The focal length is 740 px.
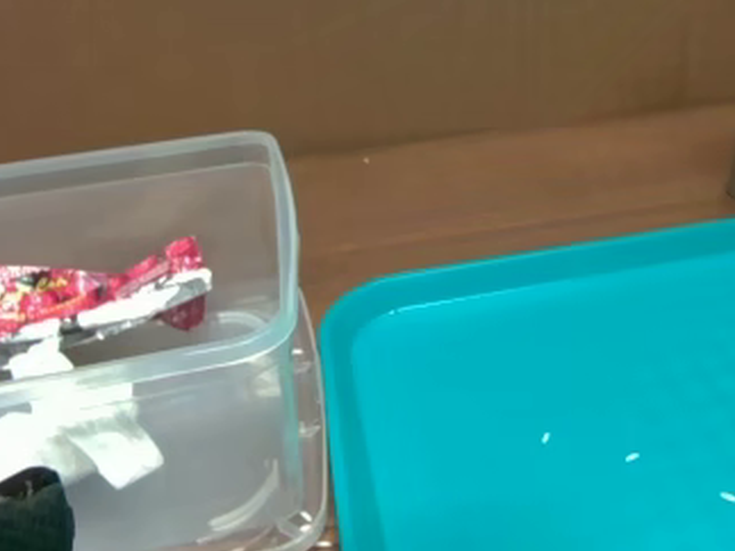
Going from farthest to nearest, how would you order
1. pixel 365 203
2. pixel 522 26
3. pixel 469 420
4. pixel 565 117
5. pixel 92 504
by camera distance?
pixel 565 117
pixel 522 26
pixel 365 203
pixel 469 420
pixel 92 504

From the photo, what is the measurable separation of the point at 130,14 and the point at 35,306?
0.273m

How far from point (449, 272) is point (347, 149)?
0.775 feet

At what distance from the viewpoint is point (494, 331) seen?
39.0 centimetres

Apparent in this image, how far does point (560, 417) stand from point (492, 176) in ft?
0.857

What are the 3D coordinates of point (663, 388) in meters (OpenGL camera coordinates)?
(0.139, -0.053, -0.338)

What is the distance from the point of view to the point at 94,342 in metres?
0.368

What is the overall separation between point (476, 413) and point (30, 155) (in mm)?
447

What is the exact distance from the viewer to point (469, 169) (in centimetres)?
56.4

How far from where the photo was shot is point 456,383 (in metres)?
0.360

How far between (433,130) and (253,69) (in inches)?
6.06

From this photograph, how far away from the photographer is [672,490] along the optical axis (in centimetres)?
29.1

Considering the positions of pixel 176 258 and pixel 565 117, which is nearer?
pixel 176 258

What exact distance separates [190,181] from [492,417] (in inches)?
7.61

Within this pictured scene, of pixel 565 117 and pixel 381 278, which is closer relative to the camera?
pixel 381 278

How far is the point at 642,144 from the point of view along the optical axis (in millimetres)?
572

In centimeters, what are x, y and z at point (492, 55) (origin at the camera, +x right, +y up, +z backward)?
(10.2, 17.8, -58.6)

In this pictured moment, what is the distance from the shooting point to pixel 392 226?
505 millimetres

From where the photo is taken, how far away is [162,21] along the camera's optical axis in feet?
1.829

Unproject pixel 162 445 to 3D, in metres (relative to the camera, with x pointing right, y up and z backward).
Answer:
(-0.068, -0.057, -0.256)

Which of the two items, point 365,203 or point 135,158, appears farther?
point 365,203

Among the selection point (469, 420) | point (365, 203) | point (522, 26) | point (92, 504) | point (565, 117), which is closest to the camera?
point (92, 504)

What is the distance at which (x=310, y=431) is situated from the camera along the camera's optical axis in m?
0.332
